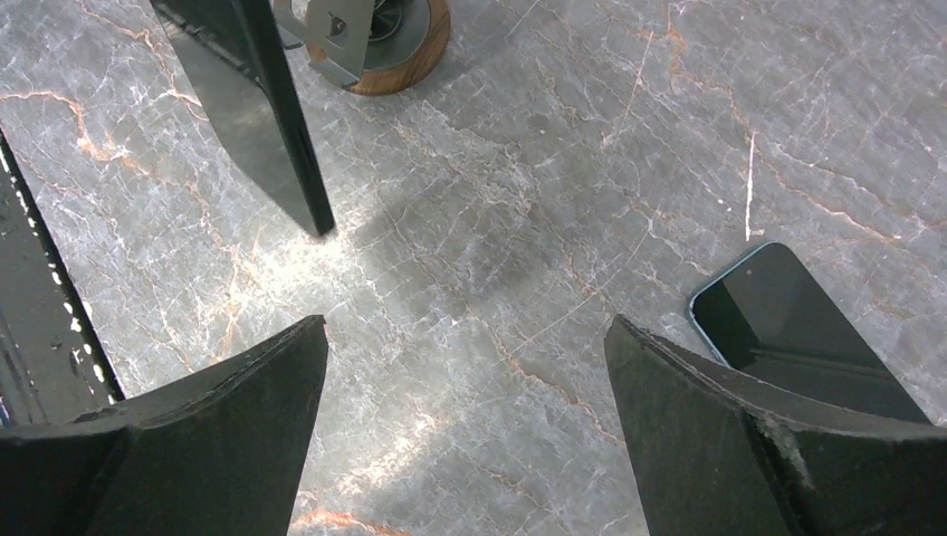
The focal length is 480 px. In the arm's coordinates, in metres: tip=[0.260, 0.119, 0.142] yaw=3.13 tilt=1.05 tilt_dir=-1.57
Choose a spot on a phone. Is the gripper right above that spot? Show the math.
Phone: pixel (777, 332)
Where the gripper would land: (473, 334)
Gap right in the image ≈ 0.171 m
Gap up in the image ≈ 0.001 m
Image right, in the arm's axes = (cos(yaw), sin(yaw)) = (cos(3.13), sin(3.13)) = (-1.000, 0.012)
Image up, in the arm's axes = (-sin(yaw), cos(yaw)) = (-0.012, -1.000)
Move = gap right · image right + gap up · image up = 0.171 · (-1.000, 0.012) + 0.001 · (-0.012, -1.000) = (-0.171, 0.001) m
Goal = tip + move = (0.260, 0.119) + (-0.171, 0.001) = (0.089, 0.120) m
Length of the move = √((-0.171)² + 0.001²) = 0.171 m
Lined up (within 0.02 m)? 0.171 ≥ 0.02, so no
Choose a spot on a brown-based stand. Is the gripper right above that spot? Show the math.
Brown-based stand: pixel (383, 83)
Where the gripper would land: (473, 334)
Gap right in the image ≈ -0.056 m
Gap up in the image ≈ 0.155 m
Image right, in the arm's axes = (cos(yaw), sin(yaw)) = (cos(3.13), sin(3.13)) = (-1.000, 0.012)
Image up, in the arm's axes = (-sin(yaw), cos(yaw)) = (-0.012, -1.000)
Move = gap right · image right + gap up · image up = -0.056 · (-1.000, 0.012) + 0.155 · (-0.012, -1.000) = (0.054, -0.156) m
Goal = tip + move = (0.260, 0.119) + (0.054, -0.156) = (0.314, -0.037) m
Length of the move = √(0.054² + (-0.156)²) = 0.165 m
Lined up (within 0.02 m)? 0.165 ≥ 0.02, so no
